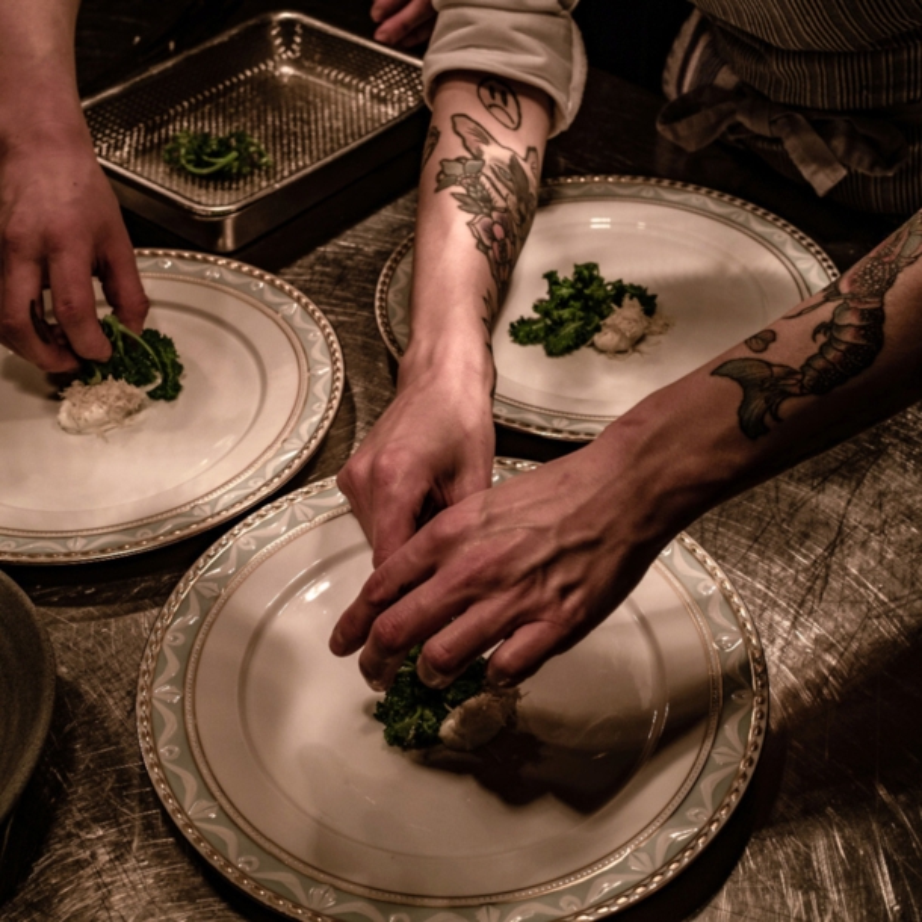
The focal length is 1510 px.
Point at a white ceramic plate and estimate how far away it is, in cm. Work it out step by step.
Position in the image: (649, 250)
Edges: (395, 354), (812, 241)
Size in pixels = sqrt((812 - 395)**2 + (354 - 241)**2) = 432 px
Actual size ~ 27.2 cm
Distance = focal length * actual size / size in pixels = 1510 * 27.2 / 432 = 95.1 cm
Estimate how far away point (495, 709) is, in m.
0.73
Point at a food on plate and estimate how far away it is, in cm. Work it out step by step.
Position in the image: (590, 315)
Edges: (510, 324), (670, 321)
Size in pixels = sqrt((670 - 510)**2 + (324 - 321)**2) = 160 px
Actual size ~ 9.7 cm
Distance = focal length * actual size / size in pixels = 1510 * 9.7 / 160 = 91.5 cm
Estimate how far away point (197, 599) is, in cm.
76.9
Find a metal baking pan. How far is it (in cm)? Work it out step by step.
Position in the image: (265, 97)
Edges: (102, 163), (419, 82)
Size in pixels = sqrt((419 - 102)**2 + (163 - 82)**2) = 327 px
Actual size ~ 23.7 cm
Distance = focal length * actual size / size in pixels = 1510 * 23.7 / 327 = 109.4 cm
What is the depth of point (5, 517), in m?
0.82
